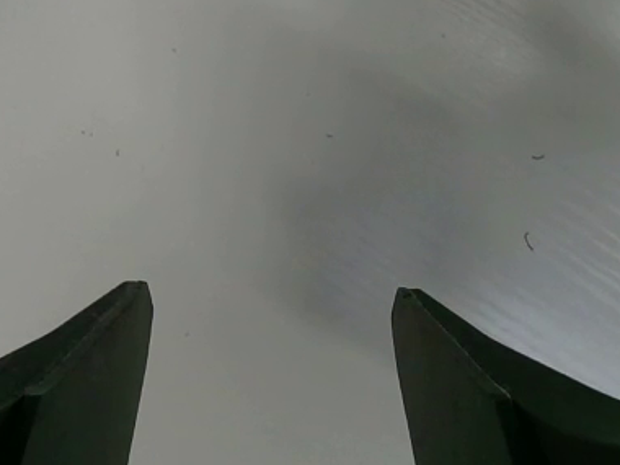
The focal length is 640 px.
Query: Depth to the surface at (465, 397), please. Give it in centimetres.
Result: 9.7 centimetres
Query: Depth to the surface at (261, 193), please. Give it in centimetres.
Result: 24.0 centimetres
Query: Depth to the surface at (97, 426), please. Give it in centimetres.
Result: 10.8 centimetres
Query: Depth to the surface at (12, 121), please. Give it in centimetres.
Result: 27.3 centimetres
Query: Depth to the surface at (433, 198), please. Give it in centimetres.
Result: 21.7 centimetres
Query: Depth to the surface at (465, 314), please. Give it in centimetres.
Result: 22.5 centimetres
